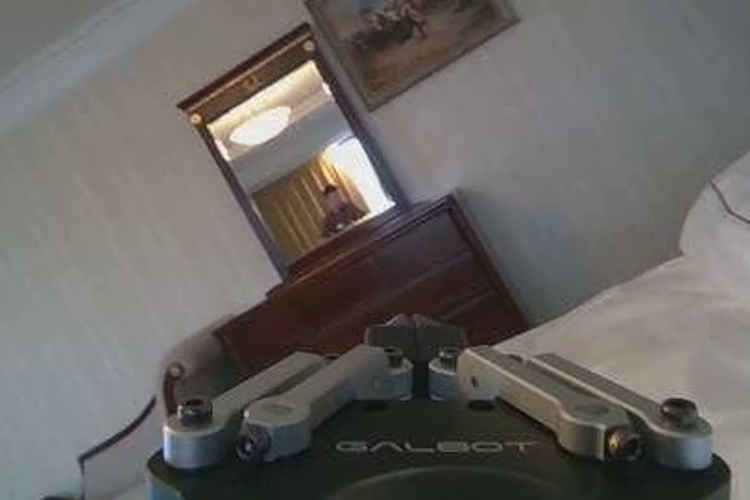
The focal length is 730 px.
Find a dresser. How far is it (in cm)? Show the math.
Pixel: (418, 259)
Edge pixels: (225, 345), (491, 262)
Size in pixels = sqrt((491 - 225)**2 + (345 - 262)**2) = 279 px
True size ~ 115.7 cm
Distance = focal length * true size / size in pixels = 730 * 115.7 / 279 = 302.7 cm
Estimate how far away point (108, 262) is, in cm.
359.9
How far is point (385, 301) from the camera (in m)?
2.914
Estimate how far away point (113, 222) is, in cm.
358.8
